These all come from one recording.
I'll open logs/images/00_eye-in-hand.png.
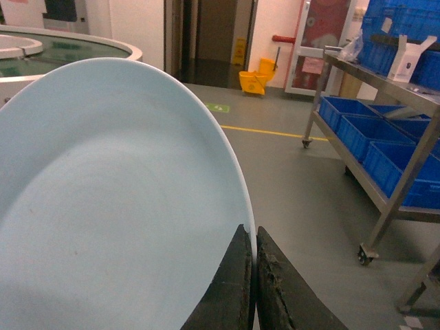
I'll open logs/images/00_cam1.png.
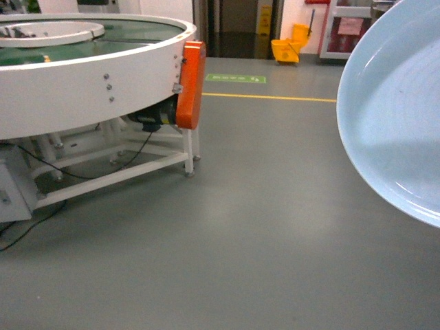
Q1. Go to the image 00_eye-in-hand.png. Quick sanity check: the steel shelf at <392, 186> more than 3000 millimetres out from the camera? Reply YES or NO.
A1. NO

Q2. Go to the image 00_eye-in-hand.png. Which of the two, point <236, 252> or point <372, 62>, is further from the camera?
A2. I'd go with point <372, 62>.

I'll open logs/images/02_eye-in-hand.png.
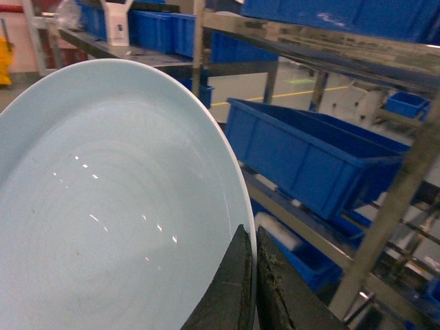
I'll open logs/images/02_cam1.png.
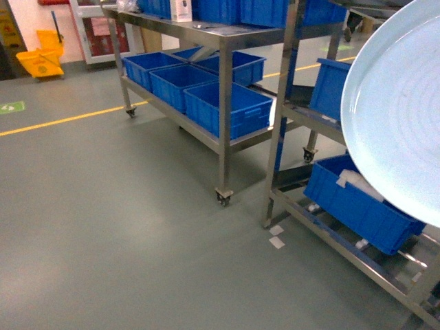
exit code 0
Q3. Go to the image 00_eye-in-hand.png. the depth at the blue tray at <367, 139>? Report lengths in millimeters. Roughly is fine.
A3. About 1687 millimetres from the camera.

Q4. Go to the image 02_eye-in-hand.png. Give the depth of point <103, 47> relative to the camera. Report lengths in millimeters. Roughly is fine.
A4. The depth is 1356 millimetres.

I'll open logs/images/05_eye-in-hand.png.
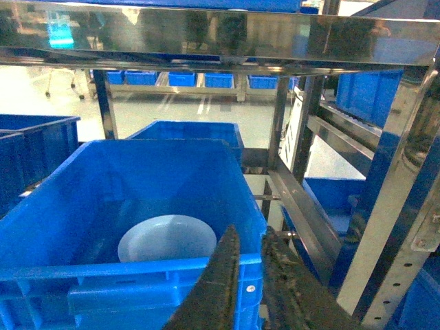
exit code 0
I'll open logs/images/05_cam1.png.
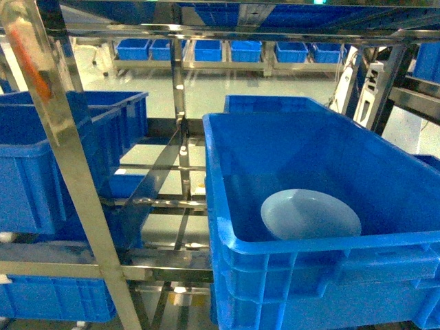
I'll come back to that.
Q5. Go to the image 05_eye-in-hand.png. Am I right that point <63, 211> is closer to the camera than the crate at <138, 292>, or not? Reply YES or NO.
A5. NO

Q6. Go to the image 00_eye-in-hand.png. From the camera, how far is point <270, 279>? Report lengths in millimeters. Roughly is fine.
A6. I'd estimate 73 millimetres.

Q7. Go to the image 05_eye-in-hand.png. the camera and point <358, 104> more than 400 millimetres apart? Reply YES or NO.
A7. YES

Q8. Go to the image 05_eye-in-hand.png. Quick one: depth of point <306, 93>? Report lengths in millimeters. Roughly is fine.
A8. Depth: 949 millimetres.

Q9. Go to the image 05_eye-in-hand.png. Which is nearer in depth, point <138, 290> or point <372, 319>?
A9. Looks like point <138, 290>.

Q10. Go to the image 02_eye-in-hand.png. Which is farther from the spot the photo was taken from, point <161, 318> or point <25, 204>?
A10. My answer is point <25, 204>.

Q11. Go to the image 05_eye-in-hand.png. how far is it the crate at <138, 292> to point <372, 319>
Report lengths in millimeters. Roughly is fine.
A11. About 431 millimetres apart.

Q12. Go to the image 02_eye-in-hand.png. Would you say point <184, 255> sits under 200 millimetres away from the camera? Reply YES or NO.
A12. YES

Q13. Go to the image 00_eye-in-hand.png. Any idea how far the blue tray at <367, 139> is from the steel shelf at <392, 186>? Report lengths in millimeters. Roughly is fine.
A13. Roughly 395 millimetres.

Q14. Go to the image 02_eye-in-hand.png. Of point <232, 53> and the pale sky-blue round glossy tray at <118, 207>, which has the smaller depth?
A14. The pale sky-blue round glossy tray at <118, 207> is in front.

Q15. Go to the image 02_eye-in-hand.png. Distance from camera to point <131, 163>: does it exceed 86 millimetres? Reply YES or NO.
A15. YES

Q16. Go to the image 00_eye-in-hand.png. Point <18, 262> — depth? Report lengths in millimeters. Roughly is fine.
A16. Around 136 millimetres.

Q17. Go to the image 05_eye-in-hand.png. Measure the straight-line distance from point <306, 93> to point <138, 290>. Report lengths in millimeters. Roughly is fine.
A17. About 863 millimetres.

